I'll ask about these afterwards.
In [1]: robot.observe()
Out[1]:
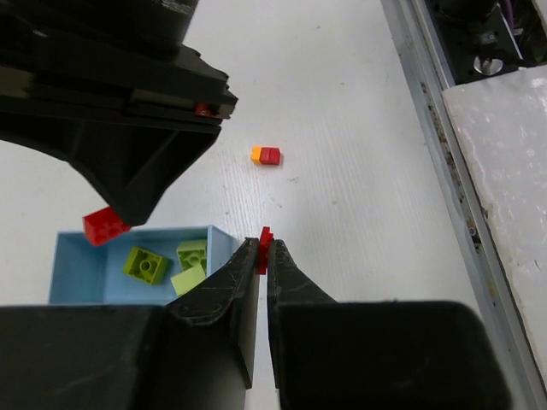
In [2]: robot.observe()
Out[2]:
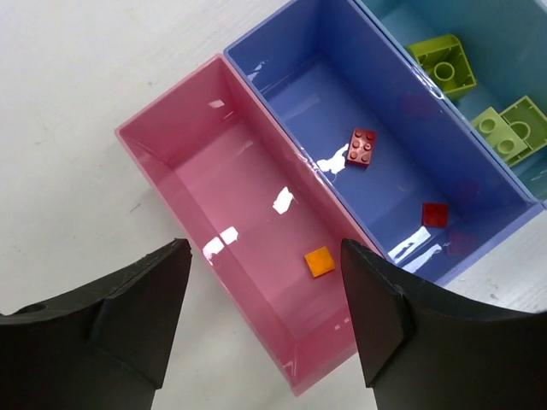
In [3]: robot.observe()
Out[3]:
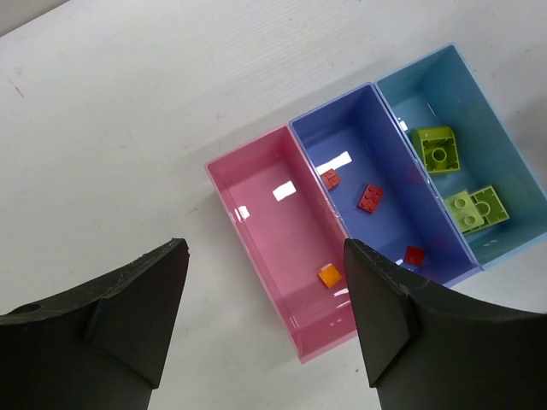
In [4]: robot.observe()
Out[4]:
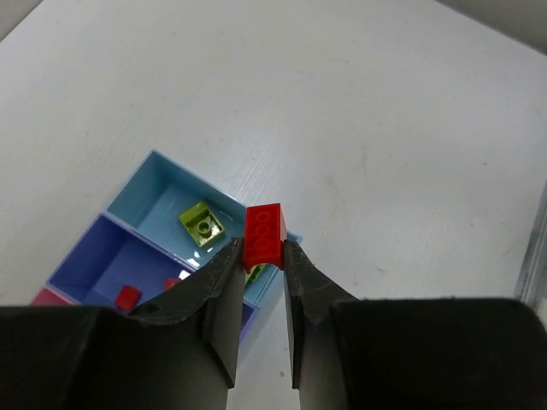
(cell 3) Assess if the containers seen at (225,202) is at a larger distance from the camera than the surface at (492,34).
No.
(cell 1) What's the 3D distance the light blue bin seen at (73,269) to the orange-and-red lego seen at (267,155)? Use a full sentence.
Going straight from the light blue bin seen at (73,269) to the orange-and-red lego seen at (267,155) covers 246 millimeters.
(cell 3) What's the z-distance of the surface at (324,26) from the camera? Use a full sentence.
Relative to the camera, the surface at (324,26) sits at a depth of 344 millimeters.
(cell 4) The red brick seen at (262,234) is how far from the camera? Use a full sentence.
The red brick seen at (262,234) is at a depth of 144 millimeters.
